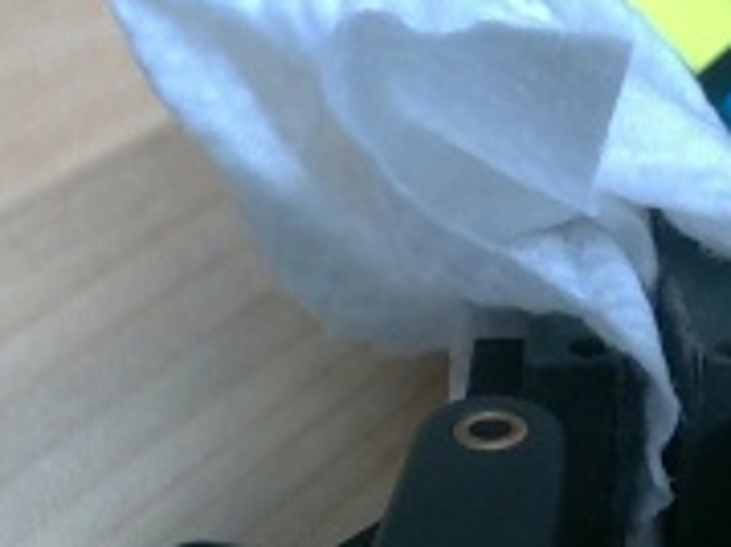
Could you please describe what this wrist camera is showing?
A crumpled, thin white sheet that looks like a wipe or tissue hangs over a light wooden surface with visible grain. Dark gripper parts are at the bottom and right, one of them with a brass-coloured ring around a hole. A patch of bright yellow-green shows in the top right corner.
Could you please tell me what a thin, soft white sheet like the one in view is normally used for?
Wiping or cleaning things
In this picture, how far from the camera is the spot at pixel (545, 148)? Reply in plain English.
From the lens, the spot at pixel (545, 148) is about 3.1 in away.
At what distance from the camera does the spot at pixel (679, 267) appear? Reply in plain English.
The z-distance from the camera to the spot at pixel (679, 267) is 3.2 in.
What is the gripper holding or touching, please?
A crumpled white wipe or tissue
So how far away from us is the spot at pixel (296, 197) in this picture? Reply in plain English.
From where the picture was taken, the spot at pixel (296, 197) is about 3.5 in away.
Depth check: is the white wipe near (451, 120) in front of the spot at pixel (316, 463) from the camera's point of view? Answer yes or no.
Yes
